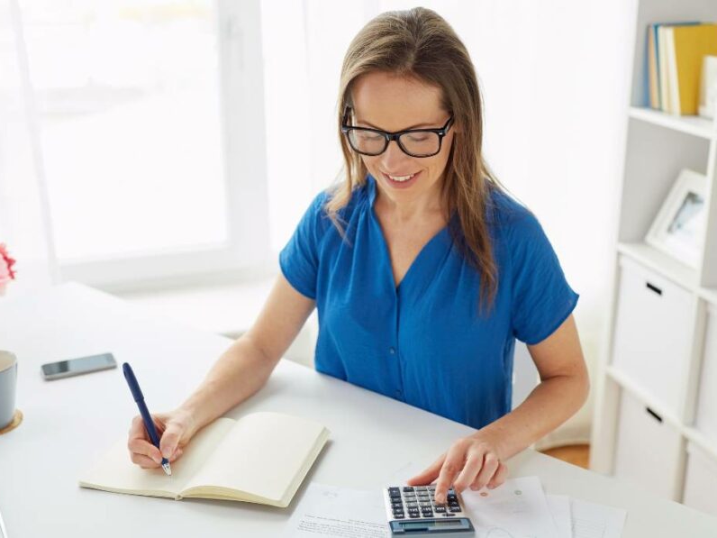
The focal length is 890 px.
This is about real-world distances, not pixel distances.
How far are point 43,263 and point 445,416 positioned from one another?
127cm

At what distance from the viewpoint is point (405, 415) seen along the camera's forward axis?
55.8 inches

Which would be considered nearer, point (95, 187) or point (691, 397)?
point (691, 397)

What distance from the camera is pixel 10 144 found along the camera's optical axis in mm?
2203

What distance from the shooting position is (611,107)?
8.60ft

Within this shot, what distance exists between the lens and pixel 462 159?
143 cm

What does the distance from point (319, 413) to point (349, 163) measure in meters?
0.44

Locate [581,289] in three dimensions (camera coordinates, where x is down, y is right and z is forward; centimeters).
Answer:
(6, 69, 276)

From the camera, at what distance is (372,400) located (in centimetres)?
148

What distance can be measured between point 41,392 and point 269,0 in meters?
1.38

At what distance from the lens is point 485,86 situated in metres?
2.48

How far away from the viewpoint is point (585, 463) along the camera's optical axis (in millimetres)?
2707

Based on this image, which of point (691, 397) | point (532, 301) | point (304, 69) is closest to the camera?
point (532, 301)

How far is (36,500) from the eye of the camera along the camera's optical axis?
3.98 ft

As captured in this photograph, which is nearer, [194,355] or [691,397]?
[194,355]

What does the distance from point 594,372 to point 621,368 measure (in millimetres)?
438

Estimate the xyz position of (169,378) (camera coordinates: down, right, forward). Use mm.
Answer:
(192, -330, 1552)

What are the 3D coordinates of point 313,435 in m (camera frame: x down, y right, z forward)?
(0.25, -0.07, 1.32)

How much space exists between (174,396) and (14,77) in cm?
110

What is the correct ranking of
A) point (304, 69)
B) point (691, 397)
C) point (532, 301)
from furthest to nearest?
1. point (304, 69)
2. point (691, 397)
3. point (532, 301)

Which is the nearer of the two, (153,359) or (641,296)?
(153,359)

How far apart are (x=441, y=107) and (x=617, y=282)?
117 cm

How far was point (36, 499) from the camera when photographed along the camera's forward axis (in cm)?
121
